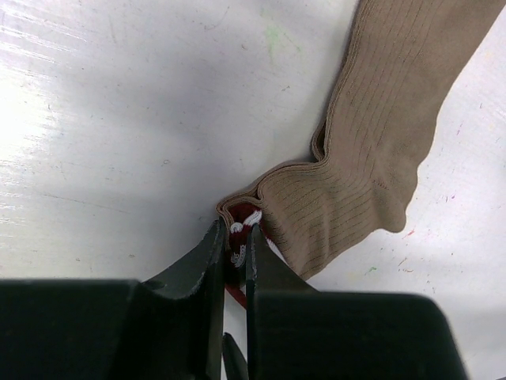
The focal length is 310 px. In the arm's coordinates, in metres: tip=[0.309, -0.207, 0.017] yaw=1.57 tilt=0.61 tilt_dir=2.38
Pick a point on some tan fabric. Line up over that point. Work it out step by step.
Tan fabric: pixel (409, 47)
Where the gripper would land: (239, 228)
Offset right in the picture ≈ 0.090 m
Offset up in the picture ≈ 0.080 m
Picture right, in the arm's axes = (cos(yaw), sin(yaw)) = (cos(1.57), sin(1.57)) = (0.001, 1.000)
Picture up, in the arm's axes = (-sin(yaw), cos(yaw)) = (-1.000, 0.001)
Move = offset right × picture right + offset up × picture up = 0.090 × (0.001, 1.000) + 0.080 × (-1.000, 0.001) = (-0.080, 0.090) m
Target = tip + move = (0.309, -0.207) + (-0.080, 0.090) = (0.229, -0.117) m
Distance to move = √((-0.080)² + 0.090²) = 0.120 m
Lined up before the move (within 0.02 m)? 0.120 ≥ 0.02, so no
